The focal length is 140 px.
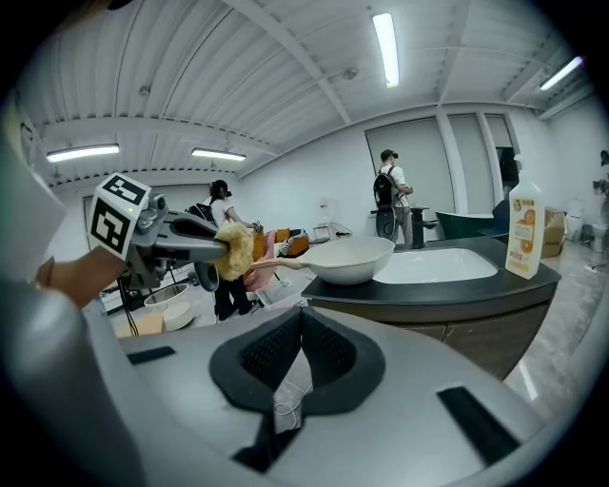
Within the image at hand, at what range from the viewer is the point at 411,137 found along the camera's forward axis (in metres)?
2.180

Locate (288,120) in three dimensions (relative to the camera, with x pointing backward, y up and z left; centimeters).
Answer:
(-241.2, 240.7, 29.8)

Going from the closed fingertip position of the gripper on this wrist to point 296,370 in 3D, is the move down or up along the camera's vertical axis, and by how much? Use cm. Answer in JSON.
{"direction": "down", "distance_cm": 36.5}

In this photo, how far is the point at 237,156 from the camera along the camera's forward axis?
8.946 feet

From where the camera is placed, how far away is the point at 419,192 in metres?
2.381

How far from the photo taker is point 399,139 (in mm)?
2320

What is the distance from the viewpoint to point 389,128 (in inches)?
92.65

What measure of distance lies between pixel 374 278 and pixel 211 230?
484 millimetres

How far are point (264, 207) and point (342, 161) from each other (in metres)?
2.623

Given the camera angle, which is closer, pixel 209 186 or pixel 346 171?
pixel 346 171

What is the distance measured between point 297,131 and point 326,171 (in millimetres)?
1193

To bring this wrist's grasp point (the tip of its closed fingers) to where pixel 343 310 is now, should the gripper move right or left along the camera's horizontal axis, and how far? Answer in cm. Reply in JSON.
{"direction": "right", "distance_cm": 11.7}

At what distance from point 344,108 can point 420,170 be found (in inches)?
75.19

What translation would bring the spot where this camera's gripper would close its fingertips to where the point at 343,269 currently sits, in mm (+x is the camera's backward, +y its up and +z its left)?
(-254, -27, -109)

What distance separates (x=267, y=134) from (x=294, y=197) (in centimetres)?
167.5

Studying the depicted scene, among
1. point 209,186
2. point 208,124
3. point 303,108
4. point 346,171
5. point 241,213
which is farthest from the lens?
point 241,213

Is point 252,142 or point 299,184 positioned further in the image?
point 299,184

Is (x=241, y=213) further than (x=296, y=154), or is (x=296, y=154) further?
(x=241, y=213)

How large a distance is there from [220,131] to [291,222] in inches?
106.51

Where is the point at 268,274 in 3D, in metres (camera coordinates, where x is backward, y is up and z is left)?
(-1.778, -0.454, 0.444)

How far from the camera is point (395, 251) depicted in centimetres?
61.0

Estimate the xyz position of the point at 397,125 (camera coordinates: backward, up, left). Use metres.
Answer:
(-2.251, 2.436, -2.001)

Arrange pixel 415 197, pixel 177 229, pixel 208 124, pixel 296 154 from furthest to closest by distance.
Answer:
pixel 296 154 > pixel 415 197 > pixel 208 124 > pixel 177 229

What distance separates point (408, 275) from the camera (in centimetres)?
40.8

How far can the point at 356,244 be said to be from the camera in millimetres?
608

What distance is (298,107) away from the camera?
2073 millimetres

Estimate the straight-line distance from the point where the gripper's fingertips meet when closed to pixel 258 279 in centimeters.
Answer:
169.9
